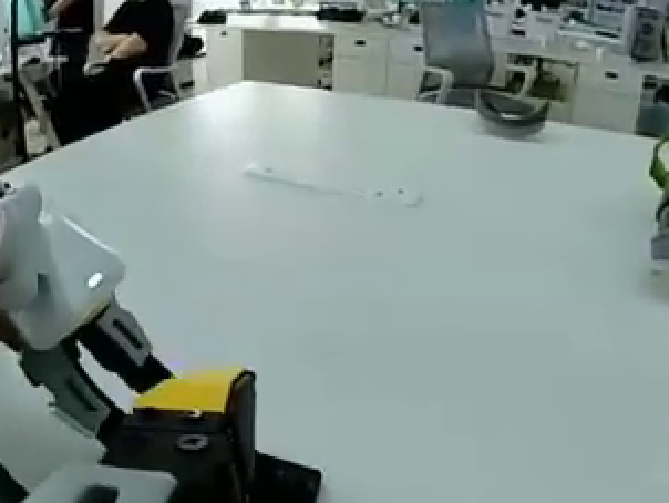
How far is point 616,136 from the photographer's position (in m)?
0.949

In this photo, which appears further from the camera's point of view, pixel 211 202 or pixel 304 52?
pixel 304 52

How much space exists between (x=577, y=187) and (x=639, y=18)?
9.401 feet

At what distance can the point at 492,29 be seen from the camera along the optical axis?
2.789m

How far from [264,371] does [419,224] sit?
0.311 meters

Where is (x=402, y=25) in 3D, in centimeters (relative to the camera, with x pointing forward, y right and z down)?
(287.8, 40.8, -152.5)

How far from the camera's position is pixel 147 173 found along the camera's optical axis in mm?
764

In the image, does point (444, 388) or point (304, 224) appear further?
point (304, 224)

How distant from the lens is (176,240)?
1.909ft

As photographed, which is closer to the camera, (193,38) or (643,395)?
(643,395)

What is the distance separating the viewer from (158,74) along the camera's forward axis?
217.8 centimetres

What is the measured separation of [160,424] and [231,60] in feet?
11.989

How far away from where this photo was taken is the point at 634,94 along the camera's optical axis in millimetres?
2137

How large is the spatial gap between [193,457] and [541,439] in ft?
0.996

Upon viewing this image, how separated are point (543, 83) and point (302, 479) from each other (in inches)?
105.78

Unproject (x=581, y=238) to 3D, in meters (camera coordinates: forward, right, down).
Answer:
(0.558, 0.324, -0.010)

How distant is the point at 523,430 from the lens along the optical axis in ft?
1.055

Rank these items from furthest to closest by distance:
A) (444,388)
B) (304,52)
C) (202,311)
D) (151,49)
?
(304,52) → (151,49) → (202,311) → (444,388)

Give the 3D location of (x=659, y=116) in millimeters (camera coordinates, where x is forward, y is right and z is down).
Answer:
(2170, 1887, -758)

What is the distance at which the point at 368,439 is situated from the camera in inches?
13.02

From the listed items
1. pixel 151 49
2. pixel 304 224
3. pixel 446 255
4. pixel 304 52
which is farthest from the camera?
pixel 304 52

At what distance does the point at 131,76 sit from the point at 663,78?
2984 millimetres

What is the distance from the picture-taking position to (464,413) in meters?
0.344
